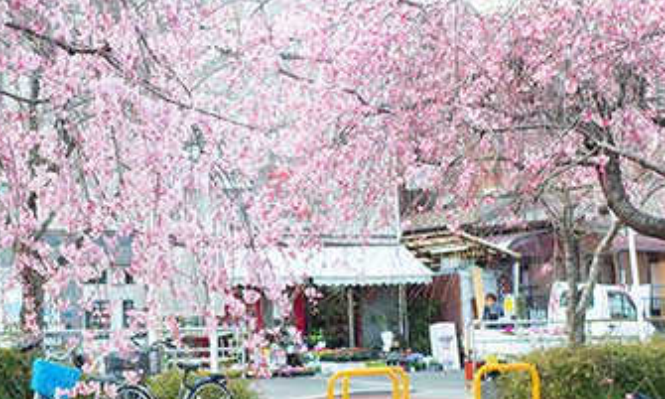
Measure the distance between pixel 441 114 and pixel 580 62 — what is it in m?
1.10

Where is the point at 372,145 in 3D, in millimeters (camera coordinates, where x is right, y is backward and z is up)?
(309, -10251, 429)

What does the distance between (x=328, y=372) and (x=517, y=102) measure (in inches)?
850

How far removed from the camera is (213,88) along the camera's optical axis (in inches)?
387

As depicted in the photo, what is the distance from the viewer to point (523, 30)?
369 inches

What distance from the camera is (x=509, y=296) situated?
118 feet

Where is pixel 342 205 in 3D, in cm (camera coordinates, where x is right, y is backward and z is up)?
(8, -1064, -5)

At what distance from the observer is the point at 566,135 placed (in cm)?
959

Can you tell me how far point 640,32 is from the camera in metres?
9.13

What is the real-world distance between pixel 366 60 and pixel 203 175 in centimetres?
407

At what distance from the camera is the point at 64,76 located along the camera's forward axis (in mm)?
6054

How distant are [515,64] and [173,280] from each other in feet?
12.3

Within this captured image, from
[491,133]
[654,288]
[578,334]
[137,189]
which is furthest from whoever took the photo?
[654,288]

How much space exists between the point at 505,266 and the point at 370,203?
2716cm

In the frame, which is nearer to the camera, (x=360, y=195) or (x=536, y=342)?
(x=360, y=195)

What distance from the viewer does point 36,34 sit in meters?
5.93

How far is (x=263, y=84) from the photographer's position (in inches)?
436

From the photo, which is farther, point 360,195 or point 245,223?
point 360,195

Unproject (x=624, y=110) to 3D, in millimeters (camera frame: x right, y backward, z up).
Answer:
(2147, -9728, 653)

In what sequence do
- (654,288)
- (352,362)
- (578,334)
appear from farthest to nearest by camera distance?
(654,288) → (352,362) → (578,334)

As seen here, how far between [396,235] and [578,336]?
737 cm

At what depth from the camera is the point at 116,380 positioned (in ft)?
44.4

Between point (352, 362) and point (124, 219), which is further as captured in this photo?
point (352, 362)
